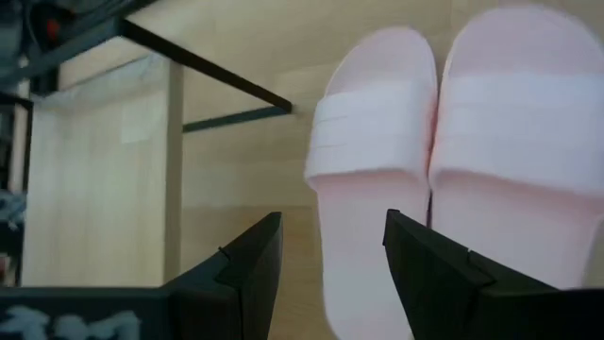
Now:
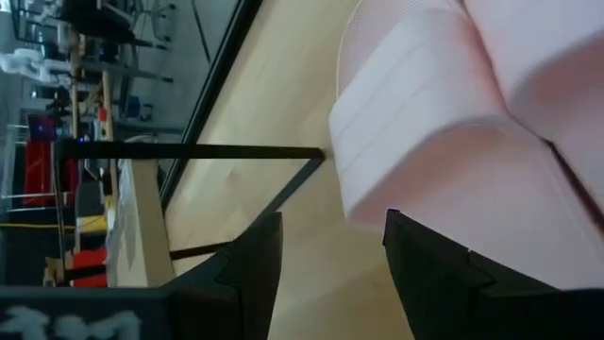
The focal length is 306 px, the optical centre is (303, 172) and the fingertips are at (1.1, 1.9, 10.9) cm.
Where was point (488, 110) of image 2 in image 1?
[418, 168]
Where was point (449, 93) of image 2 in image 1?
[404, 148]
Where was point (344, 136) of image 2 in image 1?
[322, 125]
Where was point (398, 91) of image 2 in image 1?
[377, 125]
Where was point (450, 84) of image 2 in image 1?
[406, 143]
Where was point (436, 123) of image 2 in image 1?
[389, 162]
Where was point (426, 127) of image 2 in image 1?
[382, 160]
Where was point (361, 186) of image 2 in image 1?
[328, 167]
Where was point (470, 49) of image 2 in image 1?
[427, 123]
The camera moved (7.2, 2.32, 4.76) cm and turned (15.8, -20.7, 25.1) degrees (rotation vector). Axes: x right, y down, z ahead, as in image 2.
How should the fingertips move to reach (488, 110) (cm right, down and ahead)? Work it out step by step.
Match in image 1: (418, 168)
Lens distortion: small
Without the rotation = (418, 168) rotated by (-15.8, 20.7, -25.1) degrees = (574, 171)
Parallax in x = 574 − 488 = 86 px
Pixels from centre = 574 − 303 = 271 px
Depth = (focal length × move right − pixels from centre × move ahead) ÷ parallax = (306 × 7.2 − 271 × 4.76) ÷ 86 = (2203.2 − 1289.96) ÷ 86 = 913.24 ÷ 86 = 10.6 cm
Right of the camera = (x − centre x) × depth ÷ focal length = (488 − 303) × 10.6 ÷ 306 = 6.4 cm
Down from the camera = (y − centre y) × depth ÷ focal length = (110 − 172) × 10.6 ÷ 306 = -2.1 cm
Offset = (right, down, depth) − fingertips = (6.4, -2.1, 10.6) − (1.1, 1.9, 10.9) = (5.3, -4.0, -0.3) cm
Is that point where the fingertips would close? no
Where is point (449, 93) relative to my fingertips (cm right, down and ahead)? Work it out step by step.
Match in image 1: (404, 148)
Lens distortion: small
Without the rotation = (404, 148) rotated by (-15.8, 20.7, -25.1) degrees = (540, 158)
Parallax in x = 540 − 449 = 91 px
Pixels from centre = 540 − 303 = 237 px
Depth = (focal length × move right − pixels from centre × move ahead) ÷ parallax = (306 × 7.2 − 237 × 4.76) ÷ 91 = (2203.2 − 1128.12) ÷ 91 = 1075.08 ÷ 91 = 11.8 cm
Right of the camera = (x − centre x) × depth ÷ focal length = (449 − 303) × 11.8 ÷ 306 = 5.6 cm
Down from the camera = (y − centre y) × depth ÷ focal length = (93 − 172) × 11.8 ÷ 306 = -3.0 cm
Offset = (right, down, depth) − fingertips = (5.6, -3.0, 11.8) − (1.1, 1.9, 10.9) = (4.5, -4.9, 0.9) cm
Is that point where the fingertips would close? no
